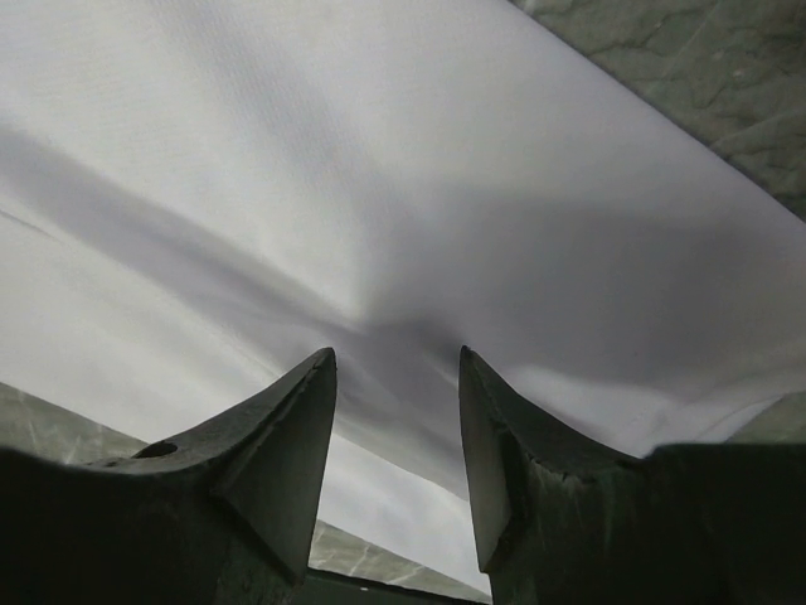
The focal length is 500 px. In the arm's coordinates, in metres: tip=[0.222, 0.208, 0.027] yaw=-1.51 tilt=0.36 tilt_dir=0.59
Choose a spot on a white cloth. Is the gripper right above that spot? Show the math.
White cloth: pixel (247, 185)
Where the gripper would land: (406, 330)
Offset right in the image: about -0.045 m
Offset up in the image: about 0.048 m
Image right, in the arm's axes = (cos(yaw), sin(yaw)) = (cos(-1.51), sin(-1.51)) = (0.061, -0.998)
Image up, in the arm's axes = (-sin(yaw), cos(yaw)) = (0.998, 0.061)
Move = offset right * image right + offset up * image up = -0.045 * (0.061, -0.998) + 0.048 * (0.998, 0.061) = (0.045, 0.048) m
Target = tip + move = (0.222, 0.208) + (0.045, 0.048) = (0.267, 0.256) m
Distance to move = sqrt(0.045^2 + 0.048^2) = 0.066 m
Lined up (within 0.02 m)? 0.066 >= 0.02, so no
